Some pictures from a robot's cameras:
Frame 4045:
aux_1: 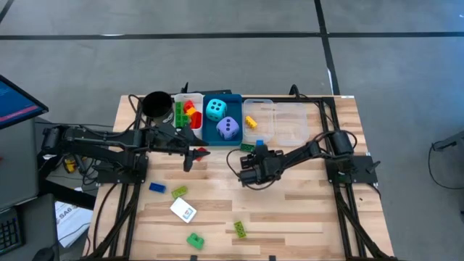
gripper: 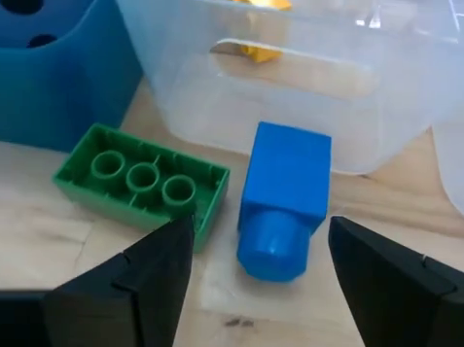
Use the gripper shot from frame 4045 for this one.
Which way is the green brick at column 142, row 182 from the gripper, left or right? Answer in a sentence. That's left.
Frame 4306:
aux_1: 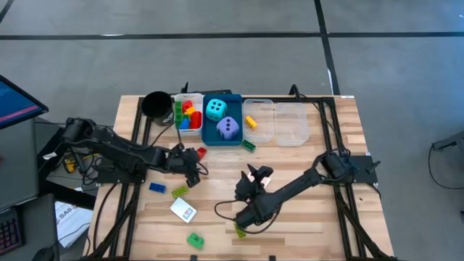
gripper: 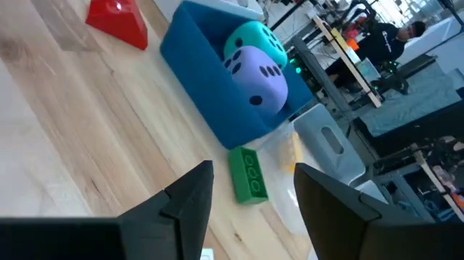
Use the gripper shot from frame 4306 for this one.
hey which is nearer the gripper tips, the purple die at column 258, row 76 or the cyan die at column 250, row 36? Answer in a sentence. Closest is the purple die.
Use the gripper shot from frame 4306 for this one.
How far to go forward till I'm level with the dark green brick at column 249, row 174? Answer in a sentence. The dark green brick at column 249, row 174 is 0.138 metres ahead.
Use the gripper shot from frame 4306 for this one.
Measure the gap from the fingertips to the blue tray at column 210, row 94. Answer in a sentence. I estimate 0.184 metres.
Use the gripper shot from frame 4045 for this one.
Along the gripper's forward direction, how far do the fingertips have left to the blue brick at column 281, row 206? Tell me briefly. The blue brick at column 281, row 206: 0.006 metres.
